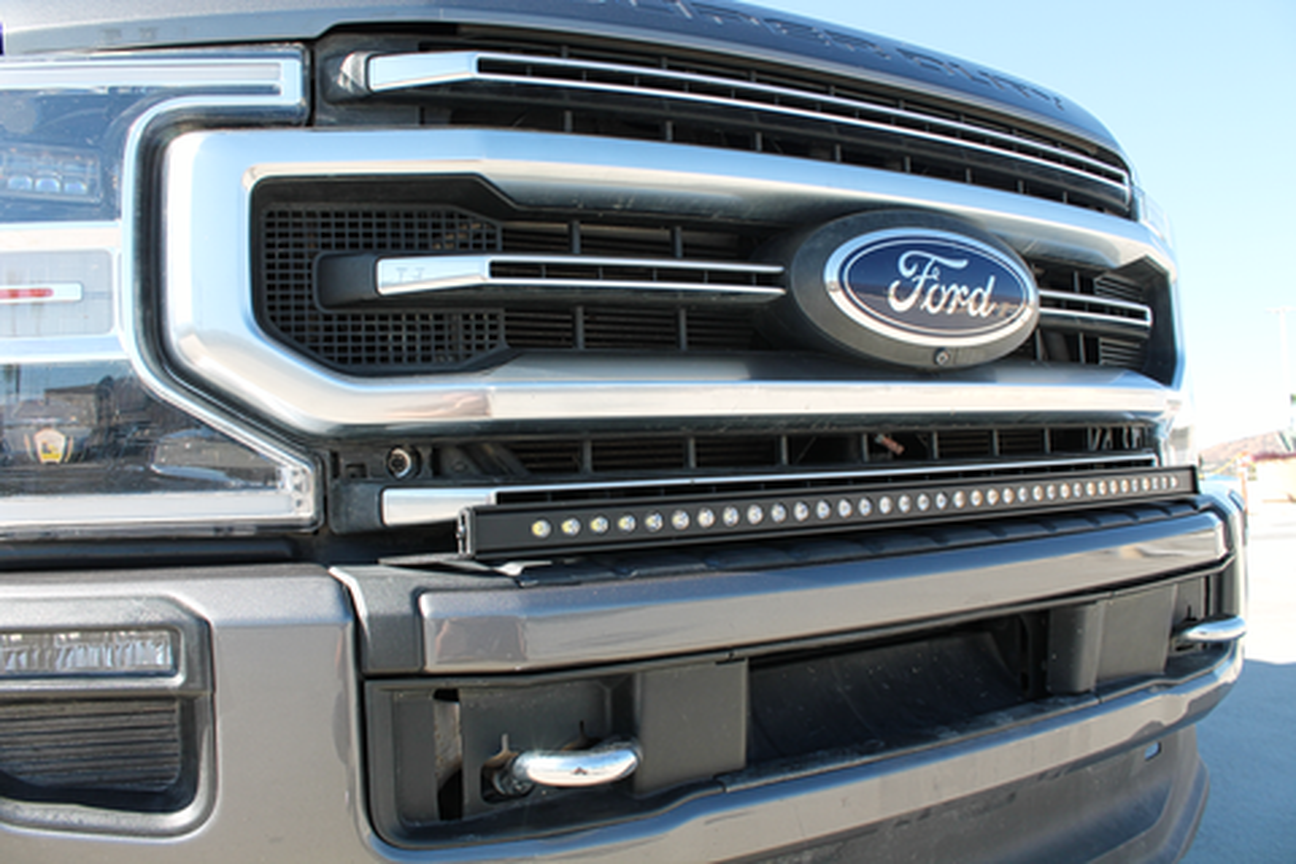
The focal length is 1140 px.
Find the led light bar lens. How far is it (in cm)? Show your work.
Position in the image: (792, 511)
Edges: (463, 533), (1192, 484)
Apparent size = √((1192 - 463)² + (533 - 484)²) = 731 px
Actual size ≈ 69.7 cm
Depth = focal length · actual size / apparent size = 1140 · 69.7 / 731 = 108.7 cm
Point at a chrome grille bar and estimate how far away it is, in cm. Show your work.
Position in the image: (573, 492)
Edges: (384, 503), (1151, 460)
Apparent size = √((1151 - 384)² + (503 - 460)²) = 768 px
Actual size ≈ 68.6 cm
Depth = focal length · actual size / apparent size = 1140 · 68.6 / 768 = 101.8 cm
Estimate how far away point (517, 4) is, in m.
1.099
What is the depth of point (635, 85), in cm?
115.2
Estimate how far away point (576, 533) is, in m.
1.008
